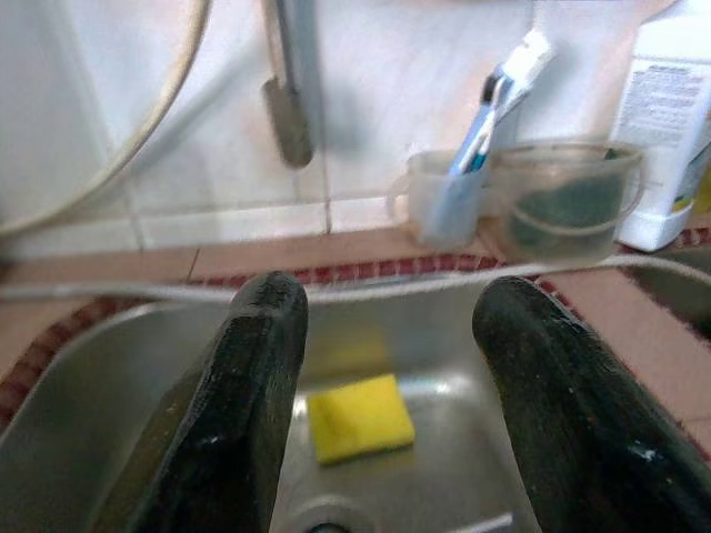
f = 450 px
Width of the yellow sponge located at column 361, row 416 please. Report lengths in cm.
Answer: about 9.2 centimeters
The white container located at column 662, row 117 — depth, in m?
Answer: about 0.364 meters
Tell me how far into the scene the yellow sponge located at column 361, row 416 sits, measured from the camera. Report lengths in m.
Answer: about 0.425 meters
